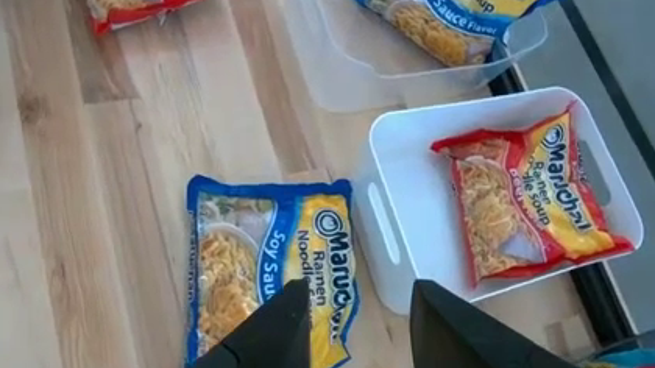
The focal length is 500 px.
> How distant is the white bin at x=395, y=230 from the gripper fingertips? In cm, please.
~22.4 centimetres.
> Would the gripper still be short of the blue soy sauce packet at x=267, y=270 after advancing 10 centimetres in the direction it points? Yes or no?
Yes.
> gap between jaw tips and the red packet at x=527, y=200? In cm, please.
~32.1 centimetres.
> Could you tell me how far to the left or right the blue soy sauce packet at x=267, y=270 is from the fingers? In cm, please.
Left: 4.2 centimetres.
